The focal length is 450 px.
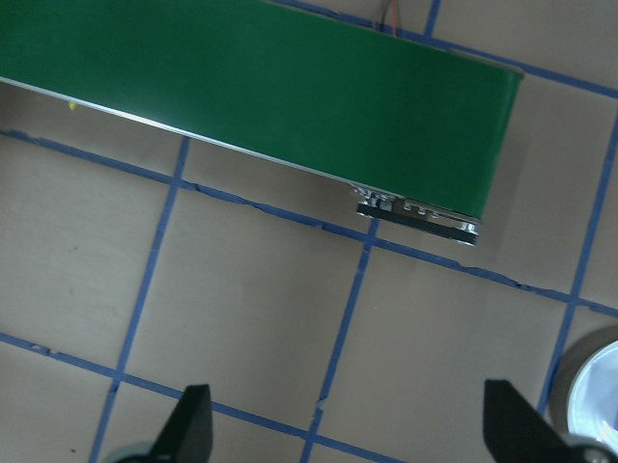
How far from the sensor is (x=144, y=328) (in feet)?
1.75

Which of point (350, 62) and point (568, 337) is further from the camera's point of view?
point (568, 337)

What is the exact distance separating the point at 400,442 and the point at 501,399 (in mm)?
433

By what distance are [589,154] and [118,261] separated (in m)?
0.56

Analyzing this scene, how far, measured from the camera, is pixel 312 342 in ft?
1.71

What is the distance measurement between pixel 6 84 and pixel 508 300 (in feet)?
2.13

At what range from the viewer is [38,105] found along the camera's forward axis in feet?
1.77

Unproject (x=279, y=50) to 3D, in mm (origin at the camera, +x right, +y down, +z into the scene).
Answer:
(-34, -183, 454)

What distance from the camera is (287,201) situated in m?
0.52

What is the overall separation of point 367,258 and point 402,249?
0.04m

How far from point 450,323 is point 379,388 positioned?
112mm

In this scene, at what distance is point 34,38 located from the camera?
0.47 m

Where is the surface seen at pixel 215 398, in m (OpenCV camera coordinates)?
(-0.115, 0.199, 0.528)

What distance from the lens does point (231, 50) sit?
0.46 m

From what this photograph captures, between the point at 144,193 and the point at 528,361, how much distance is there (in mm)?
488

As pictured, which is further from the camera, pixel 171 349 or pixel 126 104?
pixel 171 349

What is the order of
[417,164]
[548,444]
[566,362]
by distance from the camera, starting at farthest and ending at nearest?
[566,362]
[417,164]
[548,444]

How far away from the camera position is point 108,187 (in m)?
0.54

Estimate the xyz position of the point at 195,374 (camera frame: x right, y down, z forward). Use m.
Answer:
(-0.139, 0.170, 0.529)

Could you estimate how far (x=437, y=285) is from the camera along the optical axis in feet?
1.69

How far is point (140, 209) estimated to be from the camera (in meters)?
0.53

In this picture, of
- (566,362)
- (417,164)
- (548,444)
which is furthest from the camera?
(566,362)

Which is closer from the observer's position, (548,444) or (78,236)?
(548,444)
